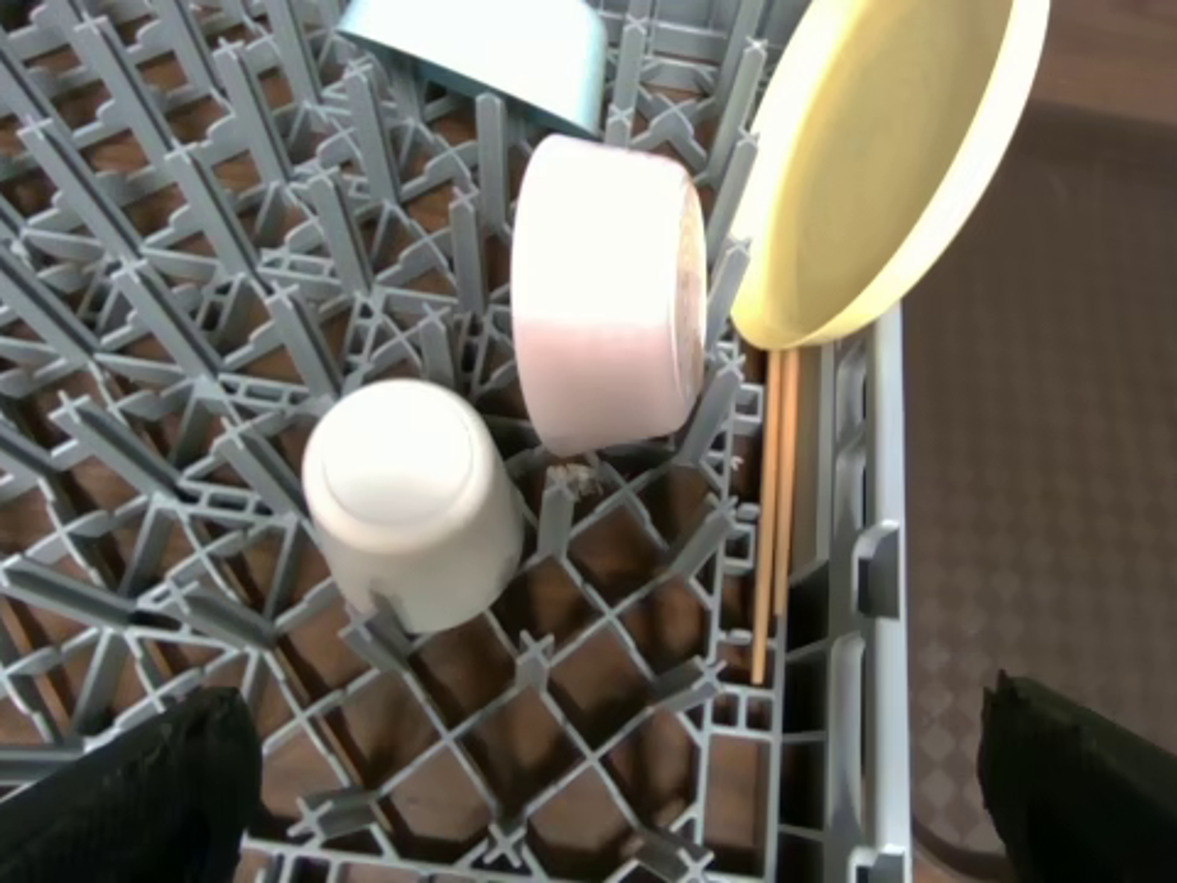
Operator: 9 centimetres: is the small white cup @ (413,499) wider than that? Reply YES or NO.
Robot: NO
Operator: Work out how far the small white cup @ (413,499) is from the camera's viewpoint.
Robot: Maybe 23.0 centimetres.
